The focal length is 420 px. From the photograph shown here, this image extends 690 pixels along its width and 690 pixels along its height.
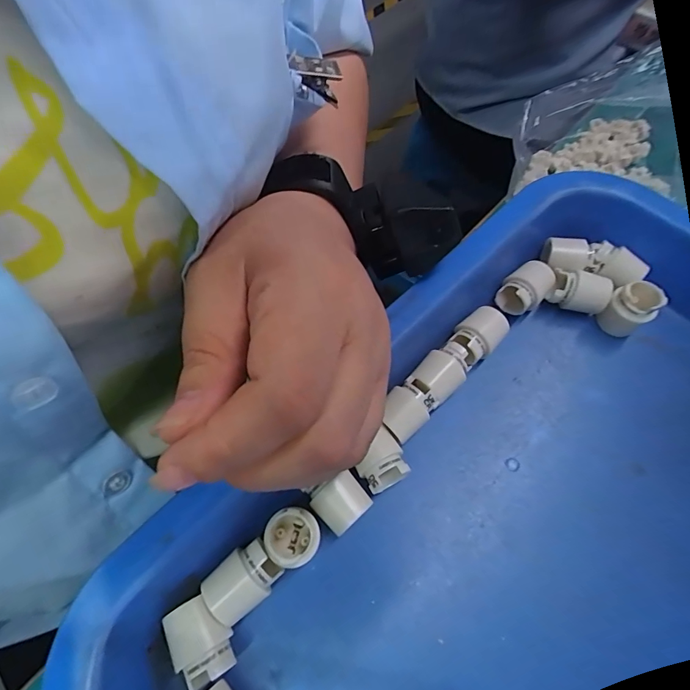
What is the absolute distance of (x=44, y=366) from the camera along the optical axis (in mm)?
116

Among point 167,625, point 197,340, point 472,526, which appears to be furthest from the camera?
point 472,526

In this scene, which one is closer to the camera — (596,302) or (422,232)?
(422,232)

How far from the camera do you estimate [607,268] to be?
226 millimetres

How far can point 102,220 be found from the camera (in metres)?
0.12

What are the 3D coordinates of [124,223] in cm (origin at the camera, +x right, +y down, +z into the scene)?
(-6.3, -3.5, 11.9)

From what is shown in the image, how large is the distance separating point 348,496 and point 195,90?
0.15 metres

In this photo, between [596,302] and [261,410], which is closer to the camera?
[261,410]

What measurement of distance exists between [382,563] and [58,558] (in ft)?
0.43

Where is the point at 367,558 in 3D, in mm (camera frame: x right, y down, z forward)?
(9, 90, 175)

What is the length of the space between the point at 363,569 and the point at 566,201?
0.754 ft

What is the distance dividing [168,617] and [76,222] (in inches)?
5.56

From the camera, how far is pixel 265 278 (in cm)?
12.0

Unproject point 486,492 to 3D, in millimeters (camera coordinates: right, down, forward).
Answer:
(63, 66, 186)

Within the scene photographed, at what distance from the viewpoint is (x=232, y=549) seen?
16.5cm

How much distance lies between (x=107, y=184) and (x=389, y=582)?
0.17 meters

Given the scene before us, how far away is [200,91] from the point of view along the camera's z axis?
118 mm

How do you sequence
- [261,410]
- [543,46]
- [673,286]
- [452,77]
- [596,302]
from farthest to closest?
1. [452,77]
2. [543,46]
3. [596,302]
4. [673,286]
5. [261,410]

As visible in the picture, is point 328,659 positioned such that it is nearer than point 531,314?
Yes

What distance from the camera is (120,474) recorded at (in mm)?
183

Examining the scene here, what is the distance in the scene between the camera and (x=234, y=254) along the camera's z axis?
0.13 meters

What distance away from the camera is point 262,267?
0.12 m

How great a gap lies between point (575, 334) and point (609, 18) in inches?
19.97
